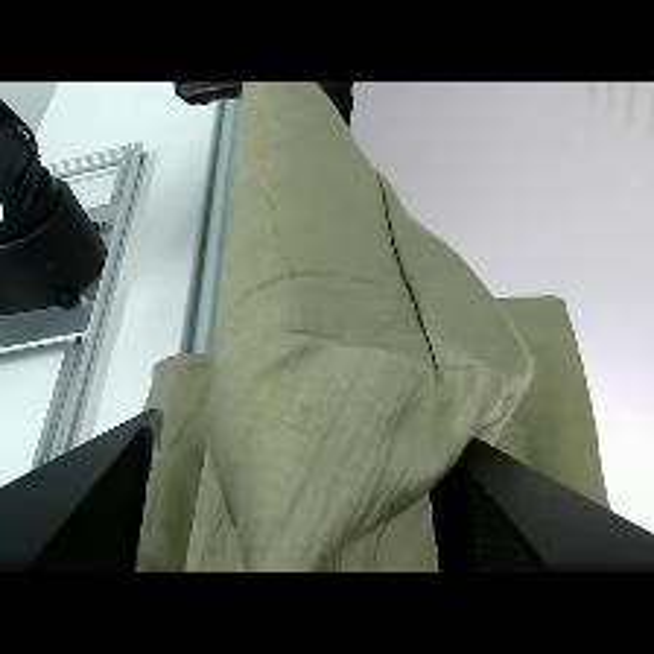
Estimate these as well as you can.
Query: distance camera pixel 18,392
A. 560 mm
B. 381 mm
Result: A
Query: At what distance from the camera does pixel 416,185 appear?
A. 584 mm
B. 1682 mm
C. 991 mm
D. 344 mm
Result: A
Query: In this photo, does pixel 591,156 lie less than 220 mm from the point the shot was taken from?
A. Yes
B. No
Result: B
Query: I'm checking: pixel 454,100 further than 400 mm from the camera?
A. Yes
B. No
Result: A
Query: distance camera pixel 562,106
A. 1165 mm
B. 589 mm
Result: B
